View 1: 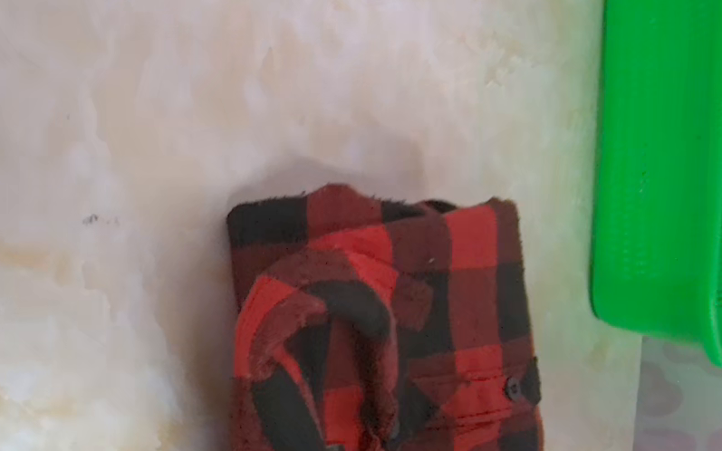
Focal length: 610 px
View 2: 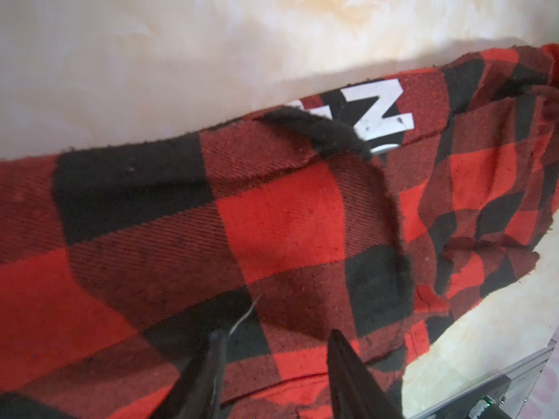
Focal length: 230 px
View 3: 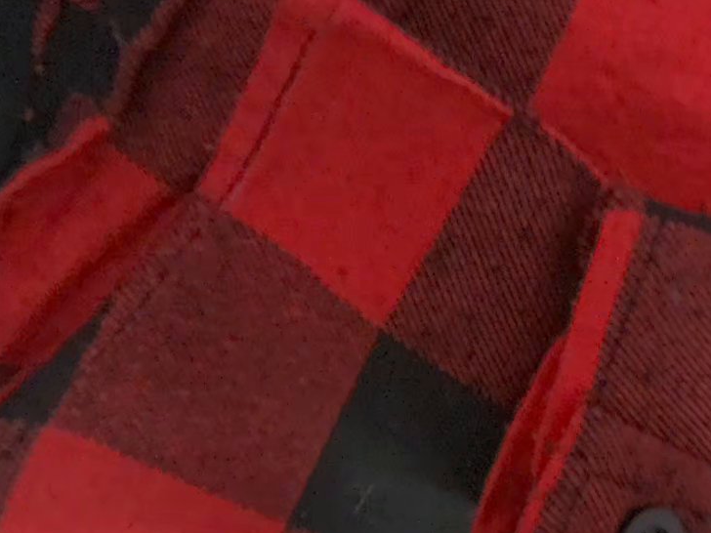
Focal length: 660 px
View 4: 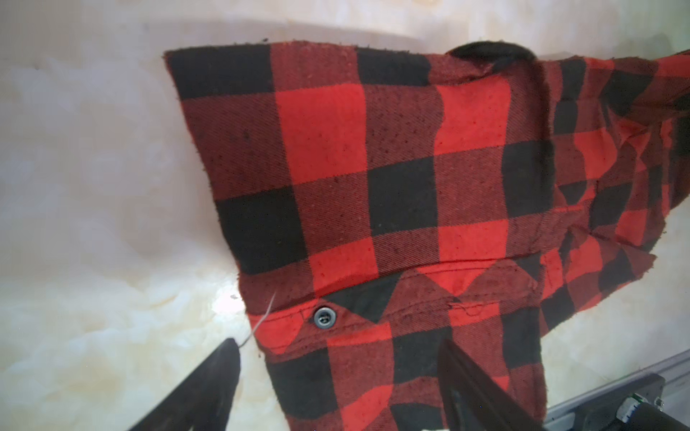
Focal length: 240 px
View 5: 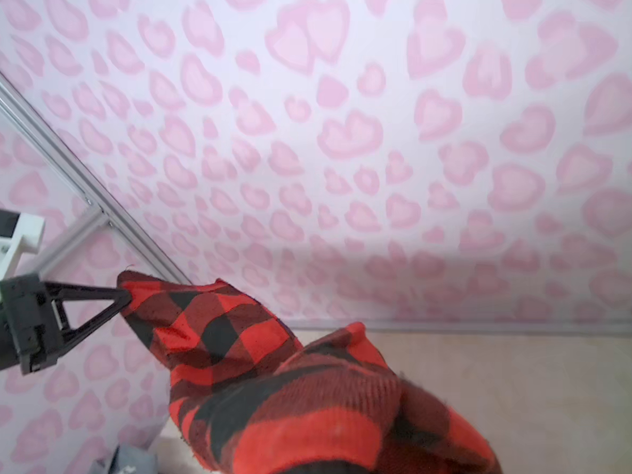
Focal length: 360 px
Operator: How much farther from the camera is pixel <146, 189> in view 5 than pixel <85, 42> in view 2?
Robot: 27.0 in
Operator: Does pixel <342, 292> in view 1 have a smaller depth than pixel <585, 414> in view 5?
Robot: yep
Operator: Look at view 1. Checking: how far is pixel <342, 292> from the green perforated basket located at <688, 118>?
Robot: 18.1 in
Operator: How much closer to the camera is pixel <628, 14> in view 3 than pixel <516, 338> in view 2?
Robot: 11.2 in
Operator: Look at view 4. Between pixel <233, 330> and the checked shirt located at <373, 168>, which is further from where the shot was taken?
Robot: pixel <233, 330>
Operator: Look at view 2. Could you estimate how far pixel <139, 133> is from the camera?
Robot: 3.7 in
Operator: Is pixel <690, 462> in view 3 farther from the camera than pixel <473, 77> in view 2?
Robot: nope
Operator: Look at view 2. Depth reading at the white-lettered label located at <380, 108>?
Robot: 4.5 in
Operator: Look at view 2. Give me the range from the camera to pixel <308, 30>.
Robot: 4.3 in
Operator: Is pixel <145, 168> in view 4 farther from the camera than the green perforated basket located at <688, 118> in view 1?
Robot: nope
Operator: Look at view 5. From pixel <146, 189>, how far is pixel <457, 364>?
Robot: 26.7 in
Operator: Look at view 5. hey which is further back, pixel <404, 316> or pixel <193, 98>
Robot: pixel <404, 316>
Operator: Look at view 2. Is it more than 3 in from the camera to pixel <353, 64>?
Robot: yep
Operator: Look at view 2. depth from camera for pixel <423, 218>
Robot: 5.6 in
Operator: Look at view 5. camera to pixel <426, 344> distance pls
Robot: 25.0 in
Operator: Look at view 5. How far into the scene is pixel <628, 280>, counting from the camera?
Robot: 18.5 in
